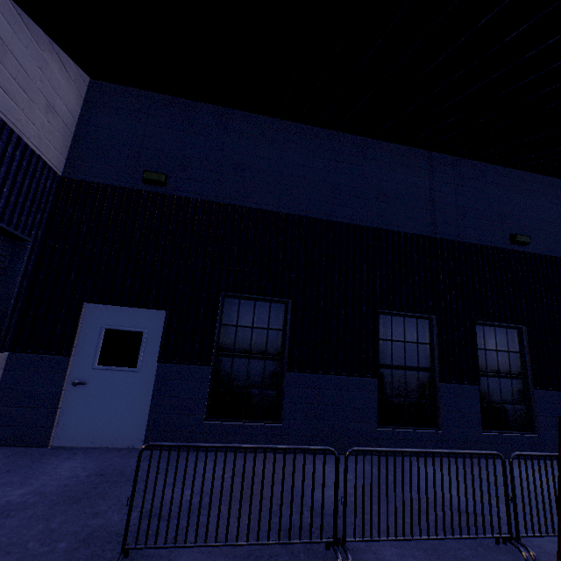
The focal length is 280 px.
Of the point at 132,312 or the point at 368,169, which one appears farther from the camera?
the point at 368,169

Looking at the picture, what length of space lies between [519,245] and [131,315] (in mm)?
9664

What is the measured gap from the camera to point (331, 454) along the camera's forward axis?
18.2 feet

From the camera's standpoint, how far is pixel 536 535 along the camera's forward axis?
10.2 ft

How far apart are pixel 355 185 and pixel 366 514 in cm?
640

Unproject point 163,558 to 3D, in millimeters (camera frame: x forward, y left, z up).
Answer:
(2584, 1078, -2564)

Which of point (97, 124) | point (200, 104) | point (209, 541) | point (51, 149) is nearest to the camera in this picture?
point (209, 541)

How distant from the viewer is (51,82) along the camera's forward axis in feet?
17.0

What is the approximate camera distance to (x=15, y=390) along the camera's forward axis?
4.84m

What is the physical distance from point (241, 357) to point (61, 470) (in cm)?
314

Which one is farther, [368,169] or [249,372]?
[368,169]

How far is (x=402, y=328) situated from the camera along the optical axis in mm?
6555

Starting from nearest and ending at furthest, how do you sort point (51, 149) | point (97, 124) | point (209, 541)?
point (209, 541)
point (51, 149)
point (97, 124)

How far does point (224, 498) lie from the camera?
145 inches

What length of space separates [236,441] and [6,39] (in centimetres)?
746

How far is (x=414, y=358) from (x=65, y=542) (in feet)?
21.0

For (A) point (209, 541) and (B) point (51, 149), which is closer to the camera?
(A) point (209, 541)

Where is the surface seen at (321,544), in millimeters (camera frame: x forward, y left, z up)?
(2949, -429, -2779)

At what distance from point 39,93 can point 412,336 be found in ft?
28.8

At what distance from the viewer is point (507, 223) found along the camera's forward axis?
7.61 meters

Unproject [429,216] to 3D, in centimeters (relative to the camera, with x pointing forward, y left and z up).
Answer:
(719, -381, 165)

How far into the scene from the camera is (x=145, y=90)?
6.52m

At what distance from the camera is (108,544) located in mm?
2697
